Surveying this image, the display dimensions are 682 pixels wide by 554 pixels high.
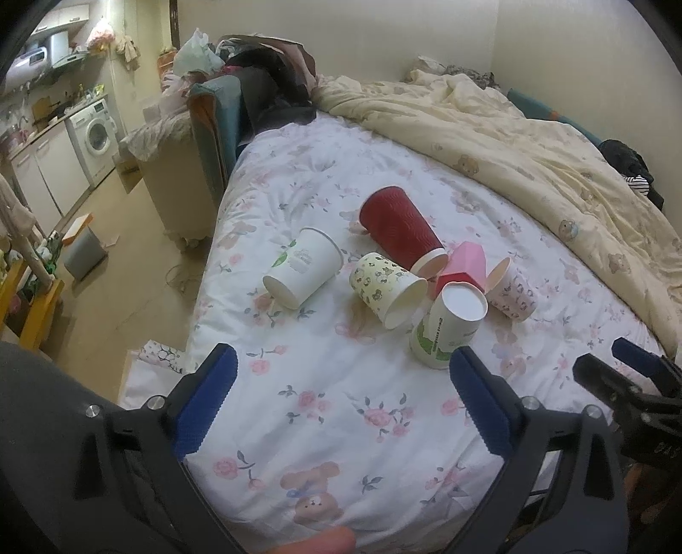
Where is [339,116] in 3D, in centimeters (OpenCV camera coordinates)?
(-1.0, -57.1, 83.1)

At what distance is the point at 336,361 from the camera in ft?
0.865

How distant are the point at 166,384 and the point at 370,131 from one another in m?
0.914

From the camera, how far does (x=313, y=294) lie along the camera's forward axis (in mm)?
323

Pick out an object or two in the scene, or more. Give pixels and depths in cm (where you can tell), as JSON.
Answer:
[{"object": "washing machine", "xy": [96, 131]}, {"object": "bed", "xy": [341, 405], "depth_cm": 23.0}, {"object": "white cup", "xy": [305, 266], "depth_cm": 28.5}, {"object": "cream duvet", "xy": [533, 140], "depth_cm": 67.2}, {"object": "bear-patterned cup", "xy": [386, 287], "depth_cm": 26.8}]

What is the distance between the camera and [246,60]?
0.787 metres

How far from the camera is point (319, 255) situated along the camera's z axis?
0.296 metres

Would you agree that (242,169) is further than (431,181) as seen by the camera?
No

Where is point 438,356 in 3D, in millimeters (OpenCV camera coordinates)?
(103, 89, 258)

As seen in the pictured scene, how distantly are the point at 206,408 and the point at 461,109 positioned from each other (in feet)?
4.169

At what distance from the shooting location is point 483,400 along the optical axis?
74 mm

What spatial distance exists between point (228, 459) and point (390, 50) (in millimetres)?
1855

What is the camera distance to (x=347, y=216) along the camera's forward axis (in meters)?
0.434

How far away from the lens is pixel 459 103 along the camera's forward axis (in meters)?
0.906

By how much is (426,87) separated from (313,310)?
1.330 metres

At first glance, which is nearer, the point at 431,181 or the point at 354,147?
the point at 431,181

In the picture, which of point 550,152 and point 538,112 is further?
point 538,112

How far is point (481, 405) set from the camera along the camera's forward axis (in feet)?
0.246
